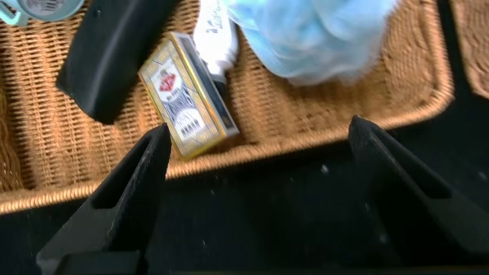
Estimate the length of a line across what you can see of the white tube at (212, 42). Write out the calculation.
Actual size ≈ 3.8 cm
Edge pixels: (194, 42), (238, 42)
Size in the image = 238 − 194 = 44 px
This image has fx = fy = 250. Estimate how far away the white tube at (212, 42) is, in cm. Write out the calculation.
Distance from the camera = focal length × actual size / size in the image = 250 × 3.8 / 44 = 21.6 cm
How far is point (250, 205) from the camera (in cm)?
24.9
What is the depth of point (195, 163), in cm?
18.6
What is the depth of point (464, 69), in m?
0.252
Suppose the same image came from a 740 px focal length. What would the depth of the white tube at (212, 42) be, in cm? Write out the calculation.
Distance from the camera = focal length × actual size / size in the image = 740 × 3.8 / 44 = 63.9 cm
